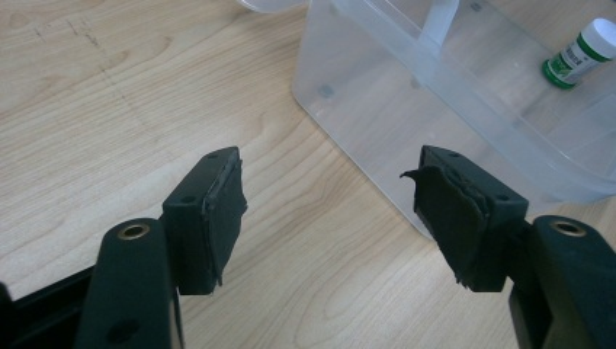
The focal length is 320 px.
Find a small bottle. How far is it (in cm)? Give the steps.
Pixel: (581, 51)
Edges: (572, 41), (594, 66)
Span in the image = √((594 - 572)² + (66 - 41)²) = 33 px
Physical span ≈ 3.2 cm
Depth = focal length · physical span / span in the image = 320 · 3.2 / 33 = 31.0 cm
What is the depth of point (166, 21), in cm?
24.9
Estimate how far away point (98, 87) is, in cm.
20.9
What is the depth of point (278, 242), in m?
0.19
